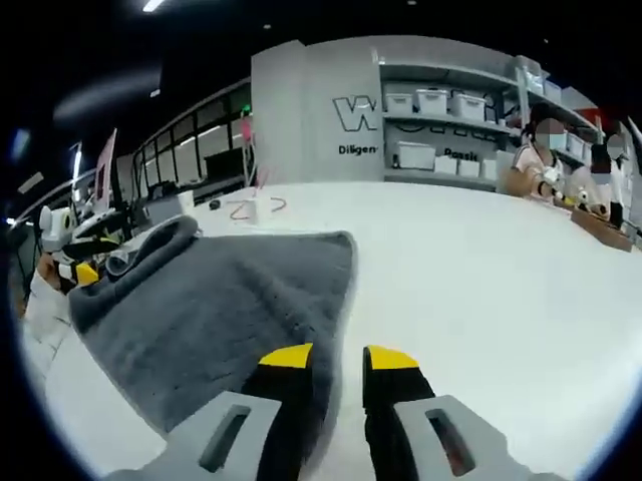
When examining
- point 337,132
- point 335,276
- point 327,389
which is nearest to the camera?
point 327,389

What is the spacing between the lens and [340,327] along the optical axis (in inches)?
6.80

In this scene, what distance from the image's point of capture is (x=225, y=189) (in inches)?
91.19

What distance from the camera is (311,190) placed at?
797 mm

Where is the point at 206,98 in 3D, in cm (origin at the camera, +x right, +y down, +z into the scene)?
(-223.5, -270.2, 259.8)

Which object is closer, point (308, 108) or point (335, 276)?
point (335, 276)

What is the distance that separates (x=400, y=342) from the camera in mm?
153

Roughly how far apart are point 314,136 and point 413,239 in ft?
8.083

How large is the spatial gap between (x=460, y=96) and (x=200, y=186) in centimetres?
285.3

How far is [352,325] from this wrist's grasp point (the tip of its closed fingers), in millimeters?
51

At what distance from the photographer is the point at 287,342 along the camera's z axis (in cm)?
16.1

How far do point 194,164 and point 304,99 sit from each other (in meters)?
2.666

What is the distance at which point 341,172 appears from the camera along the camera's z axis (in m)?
2.500

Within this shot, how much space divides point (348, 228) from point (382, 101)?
7.883 feet

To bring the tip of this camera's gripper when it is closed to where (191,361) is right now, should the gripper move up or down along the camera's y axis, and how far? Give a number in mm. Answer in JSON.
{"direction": "down", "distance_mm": 41}

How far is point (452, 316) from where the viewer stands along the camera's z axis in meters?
0.168

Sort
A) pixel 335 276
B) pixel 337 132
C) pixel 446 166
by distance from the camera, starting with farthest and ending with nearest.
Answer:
pixel 337 132 → pixel 446 166 → pixel 335 276

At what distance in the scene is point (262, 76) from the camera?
2031 millimetres

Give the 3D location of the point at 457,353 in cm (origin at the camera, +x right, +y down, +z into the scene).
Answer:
(10.0, 8.2, 13.1)

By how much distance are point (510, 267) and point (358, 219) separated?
0.304 meters

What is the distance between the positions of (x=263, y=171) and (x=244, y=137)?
0.544 meters

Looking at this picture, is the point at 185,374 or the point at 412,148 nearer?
the point at 185,374

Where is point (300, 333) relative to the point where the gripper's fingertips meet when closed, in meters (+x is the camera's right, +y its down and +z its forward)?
(-0.036, 0.015, 0.037)

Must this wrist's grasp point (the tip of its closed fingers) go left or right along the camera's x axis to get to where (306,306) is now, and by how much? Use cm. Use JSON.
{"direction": "left", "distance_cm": 3.5}

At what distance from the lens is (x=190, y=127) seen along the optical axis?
302.3 centimetres

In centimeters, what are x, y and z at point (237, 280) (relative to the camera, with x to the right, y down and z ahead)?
(-11.8, 4.0, 24.9)

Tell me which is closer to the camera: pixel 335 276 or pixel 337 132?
pixel 335 276
